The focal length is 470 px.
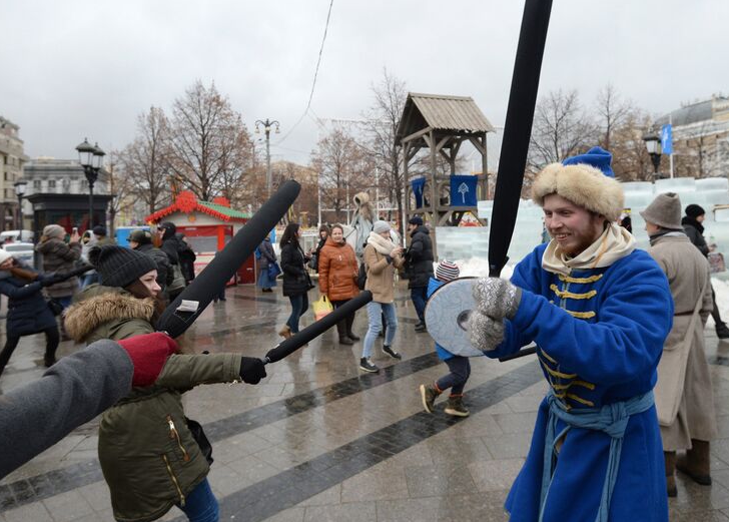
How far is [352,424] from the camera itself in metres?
4.61

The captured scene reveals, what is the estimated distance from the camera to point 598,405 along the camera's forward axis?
1.72 meters

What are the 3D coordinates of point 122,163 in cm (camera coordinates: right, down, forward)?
(-1572, -632, 3003)

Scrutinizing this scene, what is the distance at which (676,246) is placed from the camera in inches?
137

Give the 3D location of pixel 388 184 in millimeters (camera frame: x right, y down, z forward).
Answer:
(1175, -3825, 23379)

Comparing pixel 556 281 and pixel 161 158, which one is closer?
pixel 556 281

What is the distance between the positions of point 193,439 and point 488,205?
44.7ft

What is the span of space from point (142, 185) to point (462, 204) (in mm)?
21269

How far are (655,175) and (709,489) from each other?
12.7 metres

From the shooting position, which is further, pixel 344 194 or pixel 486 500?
pixel 344 194

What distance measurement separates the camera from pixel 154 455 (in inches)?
87.2

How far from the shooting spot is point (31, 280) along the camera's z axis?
20.8 ft

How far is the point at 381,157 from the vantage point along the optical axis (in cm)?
2103

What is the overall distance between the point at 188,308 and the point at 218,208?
46.1ft

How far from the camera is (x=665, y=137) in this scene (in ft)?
57.4

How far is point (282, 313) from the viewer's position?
10.6m

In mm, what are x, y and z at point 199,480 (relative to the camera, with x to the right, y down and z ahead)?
(-824, 1096, 2335)

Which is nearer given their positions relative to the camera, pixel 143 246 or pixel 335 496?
pixel 335 496

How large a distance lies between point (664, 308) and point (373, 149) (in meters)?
20.6

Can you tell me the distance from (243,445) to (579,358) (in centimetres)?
359

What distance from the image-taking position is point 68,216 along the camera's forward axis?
21052 mm

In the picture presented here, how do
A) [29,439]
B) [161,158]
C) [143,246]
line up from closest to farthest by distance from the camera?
[29,439]
[143,246]
[161,158]

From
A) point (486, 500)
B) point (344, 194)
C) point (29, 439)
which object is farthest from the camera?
point (344, 194)
